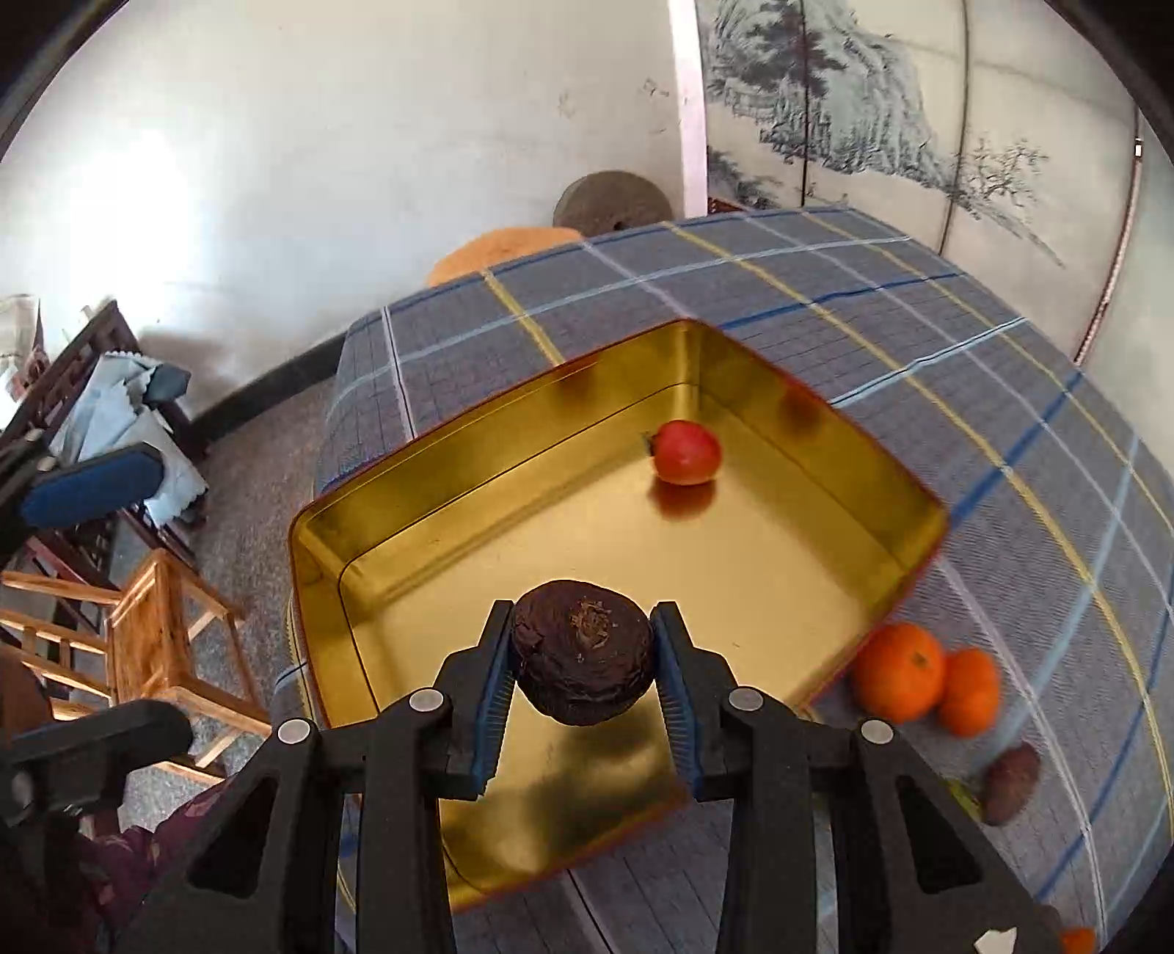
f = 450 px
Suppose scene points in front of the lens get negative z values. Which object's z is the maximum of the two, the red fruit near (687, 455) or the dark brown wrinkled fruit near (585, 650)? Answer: the dark brown wrinkled fruit
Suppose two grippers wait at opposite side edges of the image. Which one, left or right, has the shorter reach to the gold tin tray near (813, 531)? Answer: right
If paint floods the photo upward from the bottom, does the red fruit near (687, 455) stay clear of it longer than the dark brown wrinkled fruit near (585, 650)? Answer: yes
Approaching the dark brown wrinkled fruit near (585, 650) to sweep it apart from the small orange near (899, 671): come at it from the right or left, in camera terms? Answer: right
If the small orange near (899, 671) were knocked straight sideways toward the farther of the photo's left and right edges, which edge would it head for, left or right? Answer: left
